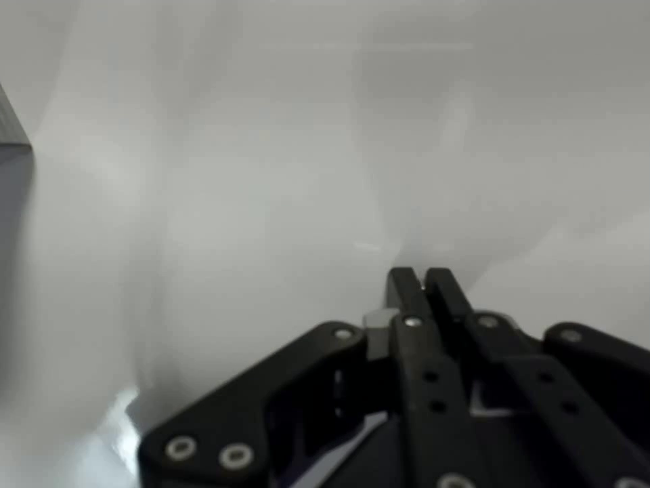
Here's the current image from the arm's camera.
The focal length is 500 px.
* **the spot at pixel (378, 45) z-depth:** 153mm.
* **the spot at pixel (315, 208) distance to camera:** 168mm.
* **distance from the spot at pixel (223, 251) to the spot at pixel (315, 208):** 36mm.
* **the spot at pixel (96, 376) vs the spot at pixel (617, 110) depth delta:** 33mm.
